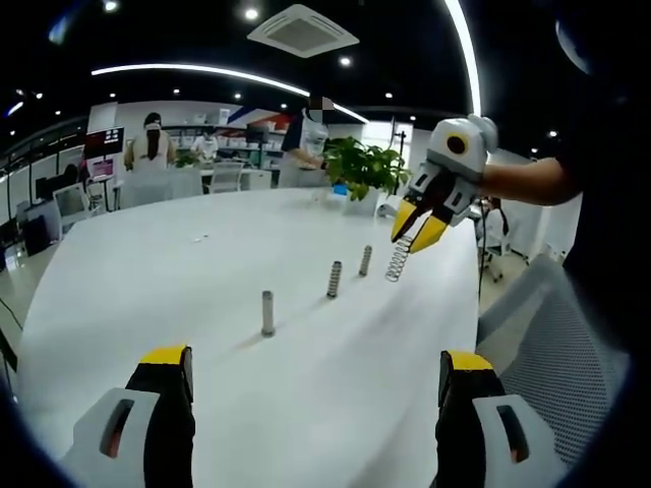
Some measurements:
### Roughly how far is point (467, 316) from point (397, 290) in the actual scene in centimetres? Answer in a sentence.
distance from point (467, 316) to point (397, 290) is roughly 14.1 cm

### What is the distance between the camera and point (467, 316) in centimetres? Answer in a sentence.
The distance between the lens and point (467, 316) is 29.8 cm.

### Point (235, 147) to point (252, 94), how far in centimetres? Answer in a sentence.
The distance from point (235, 147) to point (252, 94) is 153.5 cm.

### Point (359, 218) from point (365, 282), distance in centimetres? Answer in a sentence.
The real-world distance between point (359, 218) and point (365, 282) is approximately 49.7 cm.

